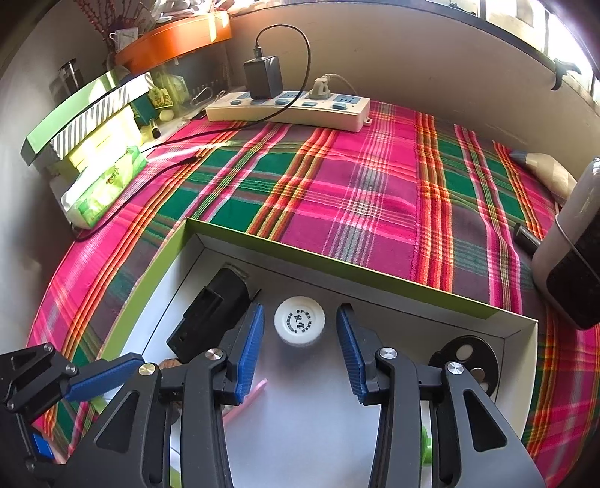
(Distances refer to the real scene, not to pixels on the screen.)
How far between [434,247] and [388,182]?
0.075 metres

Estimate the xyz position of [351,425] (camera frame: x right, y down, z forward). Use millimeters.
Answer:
(28, 92, 95)

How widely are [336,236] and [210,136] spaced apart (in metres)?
0.251

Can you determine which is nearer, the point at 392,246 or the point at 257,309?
the point at 257,309

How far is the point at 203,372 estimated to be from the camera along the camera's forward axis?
67 mm

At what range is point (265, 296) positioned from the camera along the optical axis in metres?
0.142

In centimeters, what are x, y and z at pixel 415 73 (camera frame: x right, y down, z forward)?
(20.8, -31.6, 27.8)

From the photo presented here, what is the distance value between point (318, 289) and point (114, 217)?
0.256 metres

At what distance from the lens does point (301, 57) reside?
1.120 feet

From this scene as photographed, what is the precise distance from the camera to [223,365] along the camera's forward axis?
0.243 ft

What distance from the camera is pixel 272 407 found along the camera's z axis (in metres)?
0.105

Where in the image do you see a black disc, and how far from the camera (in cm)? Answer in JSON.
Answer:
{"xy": [469, 357], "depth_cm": 8.7}

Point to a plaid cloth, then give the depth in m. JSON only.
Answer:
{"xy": [356, 188], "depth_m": 0.190}

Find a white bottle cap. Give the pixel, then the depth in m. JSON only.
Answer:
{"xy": [299, 320], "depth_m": 0.114}

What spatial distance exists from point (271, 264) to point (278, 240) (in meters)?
0.029

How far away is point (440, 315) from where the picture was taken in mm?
112

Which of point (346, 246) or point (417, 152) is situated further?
point (417, 152)

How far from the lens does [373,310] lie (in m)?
0.129

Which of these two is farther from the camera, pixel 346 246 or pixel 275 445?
pixel 346 246

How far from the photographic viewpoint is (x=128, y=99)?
24.1 cm
